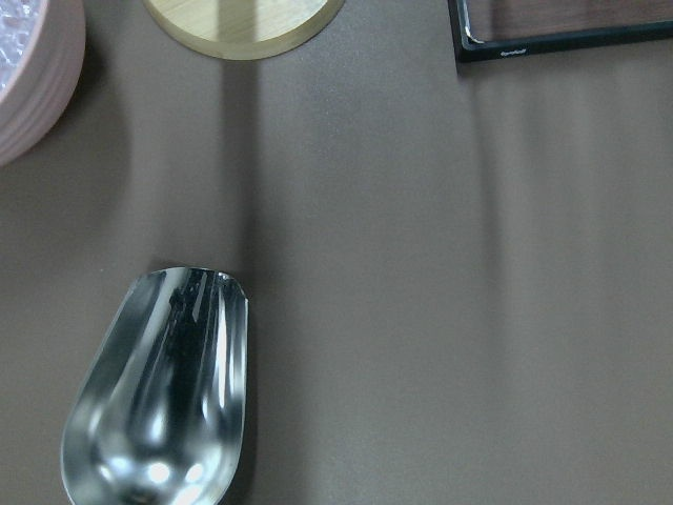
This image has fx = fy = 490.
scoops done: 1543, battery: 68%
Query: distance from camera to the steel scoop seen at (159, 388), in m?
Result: 0.275 m
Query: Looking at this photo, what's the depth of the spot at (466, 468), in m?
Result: 0.297 m
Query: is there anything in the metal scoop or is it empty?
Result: the scoop is empty.
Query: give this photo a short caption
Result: shiny scoop on a grey tabletop
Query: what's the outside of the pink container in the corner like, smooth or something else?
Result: it has ridges running around its side.
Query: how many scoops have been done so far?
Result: 1543 scoops have been done so far.
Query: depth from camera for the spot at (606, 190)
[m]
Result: 0.306 m
